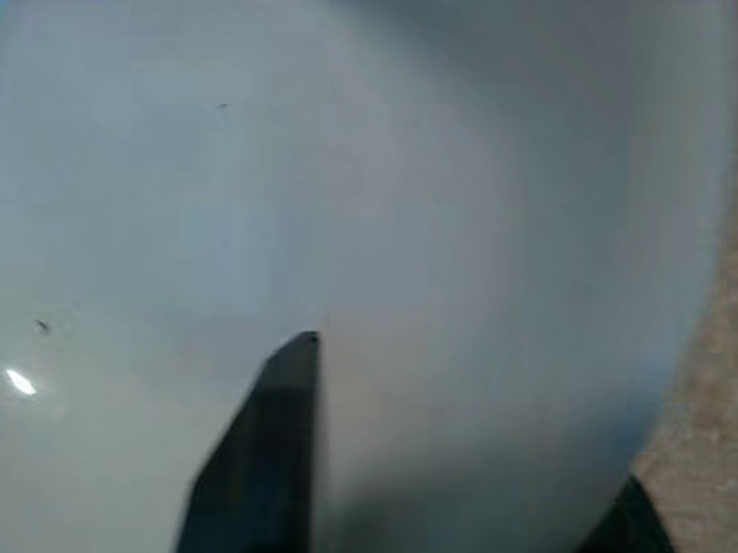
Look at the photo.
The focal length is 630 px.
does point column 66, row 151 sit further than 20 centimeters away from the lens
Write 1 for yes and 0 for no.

0

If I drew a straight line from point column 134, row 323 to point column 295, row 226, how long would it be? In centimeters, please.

~3.5 centimeters

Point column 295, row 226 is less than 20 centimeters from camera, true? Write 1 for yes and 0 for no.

1

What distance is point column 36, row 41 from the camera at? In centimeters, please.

Maybe 11.0 centimeters.

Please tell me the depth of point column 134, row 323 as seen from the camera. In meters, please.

0.114 meters from the camera.

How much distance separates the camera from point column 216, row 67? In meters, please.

Maybe 0.110 meters.

